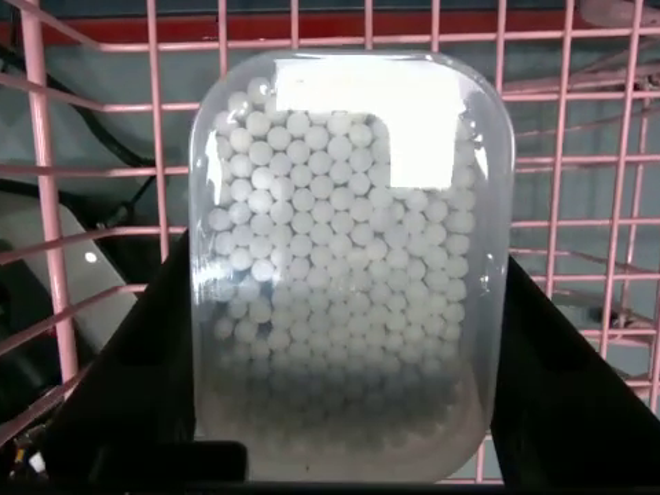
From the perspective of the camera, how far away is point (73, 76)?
2.405 feet

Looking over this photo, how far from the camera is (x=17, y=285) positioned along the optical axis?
1.862 ft

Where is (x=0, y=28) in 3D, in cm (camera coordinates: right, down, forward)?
(-50.5, -33.9, 64.8)

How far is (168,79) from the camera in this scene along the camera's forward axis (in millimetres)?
746

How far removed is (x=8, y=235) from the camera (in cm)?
54.2

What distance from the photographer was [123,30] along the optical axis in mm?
663

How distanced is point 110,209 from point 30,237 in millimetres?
117

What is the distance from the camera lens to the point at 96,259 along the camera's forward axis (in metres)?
0.562

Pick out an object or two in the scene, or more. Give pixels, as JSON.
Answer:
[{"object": "clear swab box", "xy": [338, 261]}]

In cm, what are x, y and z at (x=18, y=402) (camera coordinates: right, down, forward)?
(-43.4, 21.6, 59.0)

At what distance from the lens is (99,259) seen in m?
0.562

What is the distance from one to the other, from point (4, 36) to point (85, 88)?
5.19 inches

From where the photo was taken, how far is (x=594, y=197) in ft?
2.991
